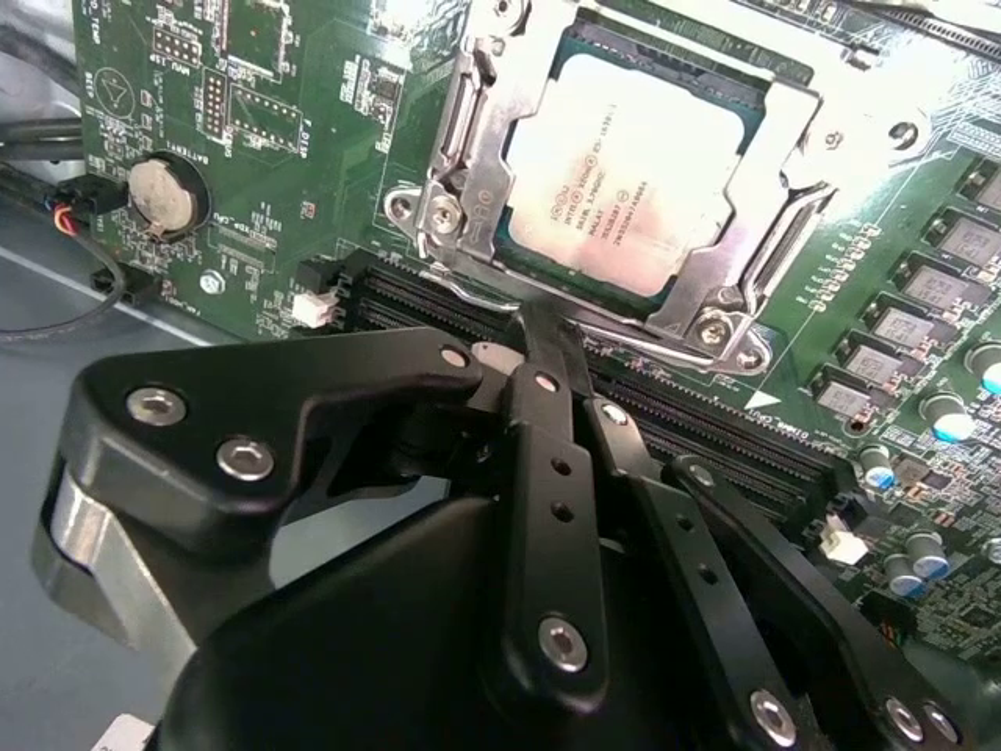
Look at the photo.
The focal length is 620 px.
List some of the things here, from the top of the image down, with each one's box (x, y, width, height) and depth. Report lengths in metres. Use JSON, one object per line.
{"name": "green motherboard", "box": [75, 0, 926, 662], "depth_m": 0.154}
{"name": "black cable", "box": [0, 117, 83, 27], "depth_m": 0.186}
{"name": "black cable", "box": [0, 139, 84, 22], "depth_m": 0.189}
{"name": "black cable", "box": [0, 169, 127, 175], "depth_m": 0.212}

